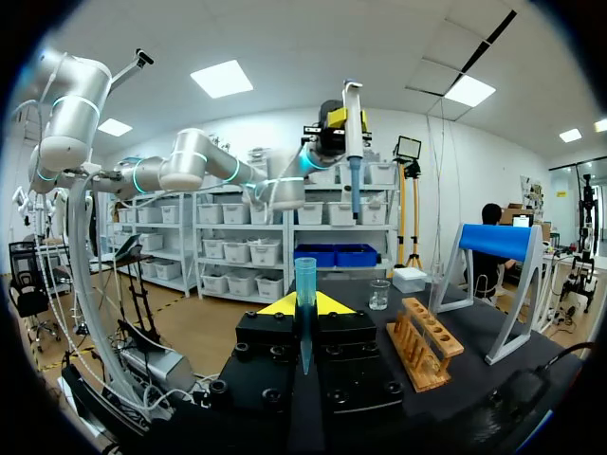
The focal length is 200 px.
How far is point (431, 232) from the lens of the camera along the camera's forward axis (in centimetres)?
239.7

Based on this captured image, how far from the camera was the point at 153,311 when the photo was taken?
1596 mm

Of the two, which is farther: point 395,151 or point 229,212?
point 229,212

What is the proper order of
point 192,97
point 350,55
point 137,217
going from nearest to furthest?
1. point 350,55
2. point 192,97
3. point 137,217

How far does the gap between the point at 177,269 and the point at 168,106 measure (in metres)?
2.471

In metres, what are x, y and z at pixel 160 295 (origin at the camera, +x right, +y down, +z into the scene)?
(-2.002, 1.006, 2.051)

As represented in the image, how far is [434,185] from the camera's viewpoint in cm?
239.0

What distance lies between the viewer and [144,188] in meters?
0.500

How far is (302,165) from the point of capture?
0.542m

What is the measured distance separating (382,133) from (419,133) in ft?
2.000

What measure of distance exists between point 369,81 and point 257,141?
1.711 m

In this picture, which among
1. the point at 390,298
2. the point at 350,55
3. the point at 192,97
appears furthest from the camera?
the point at 192,97

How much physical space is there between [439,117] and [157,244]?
4.897m

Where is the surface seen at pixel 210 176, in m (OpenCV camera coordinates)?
(-1.157, -0.531, 2.139)

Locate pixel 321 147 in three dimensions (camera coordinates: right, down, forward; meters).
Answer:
(0.029, -0.161, 0.413)

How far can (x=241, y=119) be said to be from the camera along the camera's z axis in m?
2.664

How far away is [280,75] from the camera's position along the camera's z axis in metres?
1.812

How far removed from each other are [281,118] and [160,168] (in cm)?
250.4

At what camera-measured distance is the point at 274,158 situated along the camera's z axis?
51.8 cm

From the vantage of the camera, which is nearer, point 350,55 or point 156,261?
point 350,55

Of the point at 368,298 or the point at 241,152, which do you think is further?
the point at 241,152

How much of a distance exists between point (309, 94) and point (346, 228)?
178.5cm

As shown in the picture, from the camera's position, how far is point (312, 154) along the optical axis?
48.2cm
